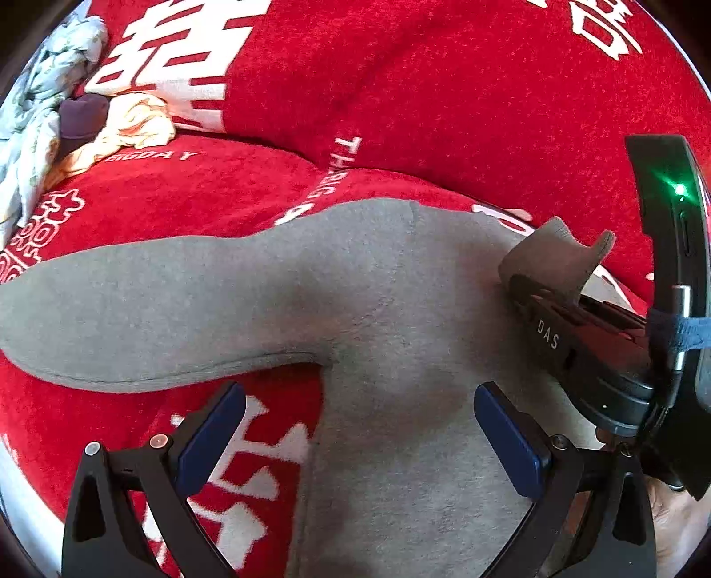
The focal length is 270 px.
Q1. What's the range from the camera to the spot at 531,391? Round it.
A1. approx. 15 cm

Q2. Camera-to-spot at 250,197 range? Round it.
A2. approx. 26 cm

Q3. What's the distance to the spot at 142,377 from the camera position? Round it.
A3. approx. 12 cm

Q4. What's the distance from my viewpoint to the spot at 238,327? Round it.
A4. approx. 15 cm

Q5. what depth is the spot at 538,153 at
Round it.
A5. approx. 23 cm

